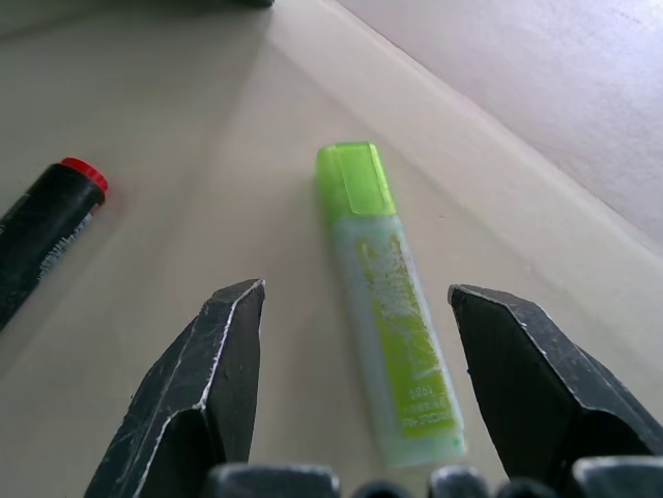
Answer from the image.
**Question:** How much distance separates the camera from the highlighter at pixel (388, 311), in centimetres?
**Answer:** 12.3 centimetres or so.

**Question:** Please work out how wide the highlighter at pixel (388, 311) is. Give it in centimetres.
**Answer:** That'd be about 2.3 centimetres.

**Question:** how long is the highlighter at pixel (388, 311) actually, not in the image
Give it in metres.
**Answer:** Around 0.105 metres long.

